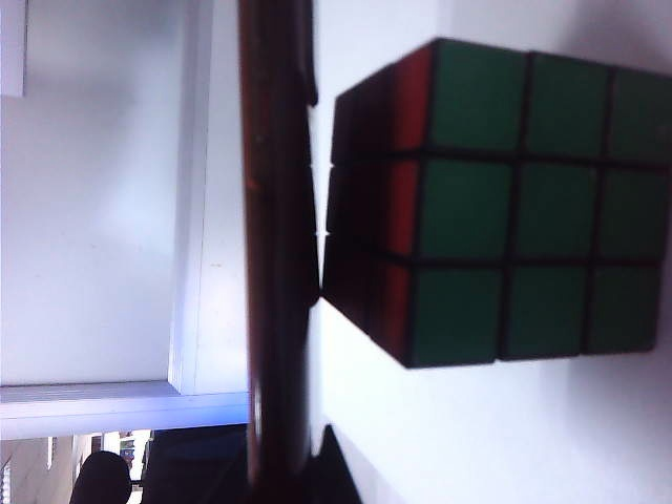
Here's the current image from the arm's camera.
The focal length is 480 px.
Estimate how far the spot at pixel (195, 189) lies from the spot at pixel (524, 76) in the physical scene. 57.6 centimeters
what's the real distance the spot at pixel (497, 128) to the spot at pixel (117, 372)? 66.1 centimeters
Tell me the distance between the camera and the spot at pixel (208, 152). 62.0 centimeters
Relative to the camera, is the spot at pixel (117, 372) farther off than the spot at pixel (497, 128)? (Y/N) Y
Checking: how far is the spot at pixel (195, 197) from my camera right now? 62.0 centimeters
